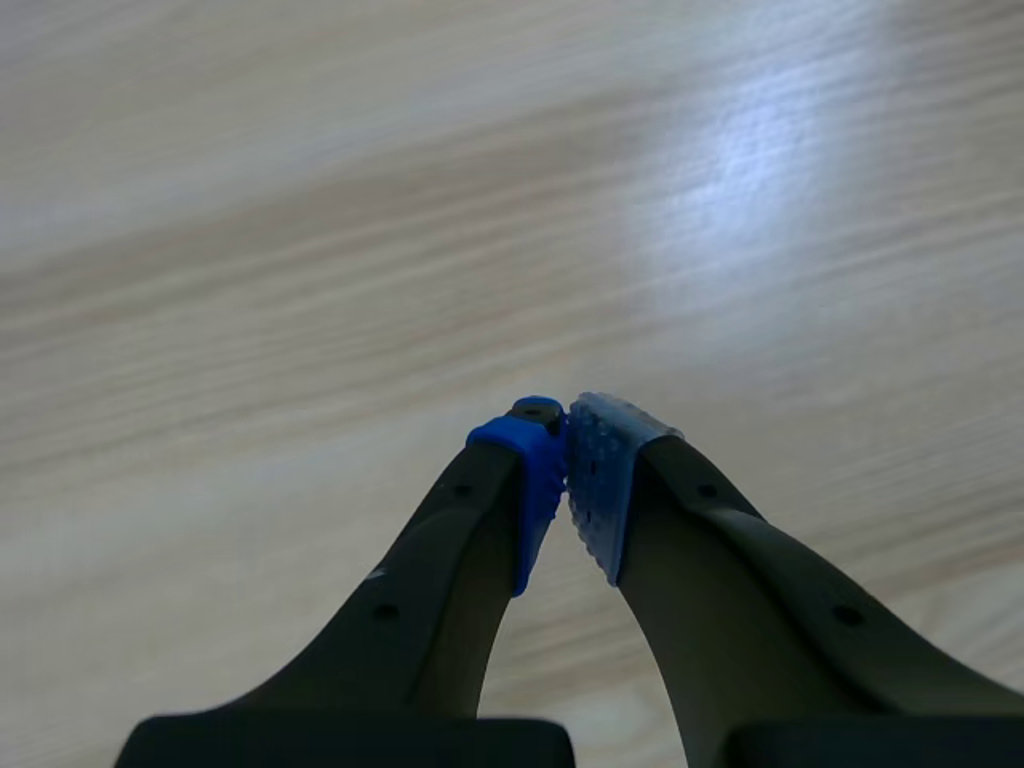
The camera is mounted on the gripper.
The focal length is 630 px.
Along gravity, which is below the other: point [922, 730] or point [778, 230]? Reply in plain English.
Point [778, 230] is lower.
